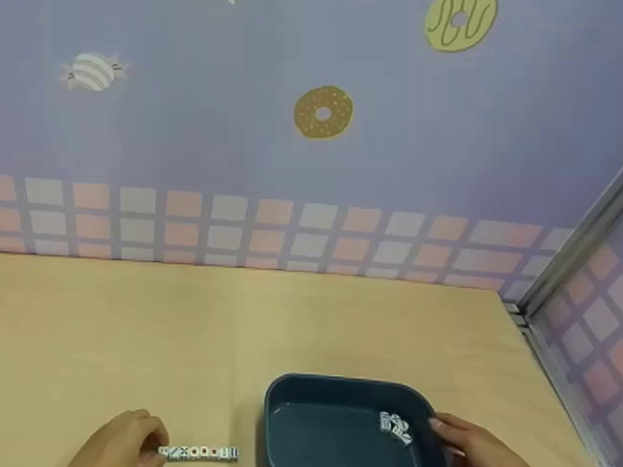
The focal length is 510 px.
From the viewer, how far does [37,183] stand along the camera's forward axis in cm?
76.4

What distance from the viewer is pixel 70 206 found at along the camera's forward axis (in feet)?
2.645

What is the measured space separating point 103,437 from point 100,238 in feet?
1.284

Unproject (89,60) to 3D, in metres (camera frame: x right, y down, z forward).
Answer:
(-0.301, -0.238, 0.653)

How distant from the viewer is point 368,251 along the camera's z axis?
970 millimetres

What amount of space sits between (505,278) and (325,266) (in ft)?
1.170

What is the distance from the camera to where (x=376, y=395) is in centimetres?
82.2

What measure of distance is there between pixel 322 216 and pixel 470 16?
1.211 feet

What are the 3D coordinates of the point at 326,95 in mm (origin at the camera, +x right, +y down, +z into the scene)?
(20, -200, 751)

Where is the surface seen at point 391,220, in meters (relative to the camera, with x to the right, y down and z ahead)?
(0.136, -0.023, 0.928)

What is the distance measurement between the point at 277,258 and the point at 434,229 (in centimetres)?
28.2

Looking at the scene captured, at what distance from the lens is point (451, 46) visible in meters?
0.732

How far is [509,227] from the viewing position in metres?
0.990

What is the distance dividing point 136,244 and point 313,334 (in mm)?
353

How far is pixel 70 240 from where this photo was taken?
85.6 cm

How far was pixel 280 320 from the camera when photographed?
35.01 inches

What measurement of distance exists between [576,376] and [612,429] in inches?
4.29

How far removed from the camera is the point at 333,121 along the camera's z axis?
0.777 metres
